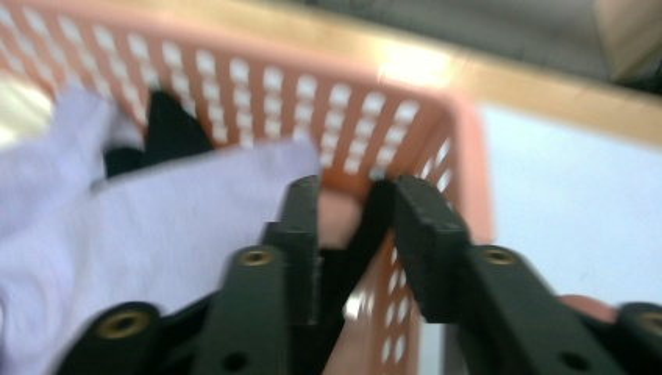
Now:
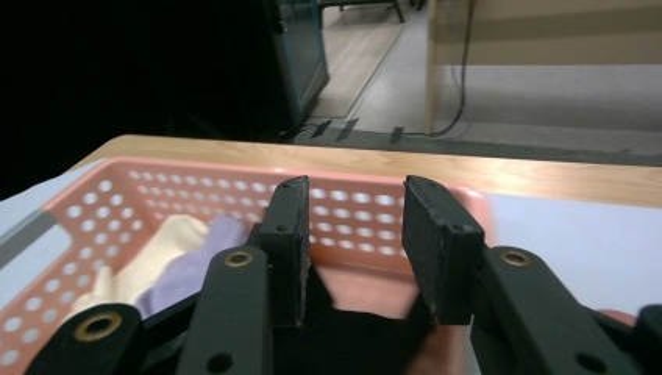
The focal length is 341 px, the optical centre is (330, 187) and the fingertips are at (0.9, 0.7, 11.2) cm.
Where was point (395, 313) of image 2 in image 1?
[333, 234]
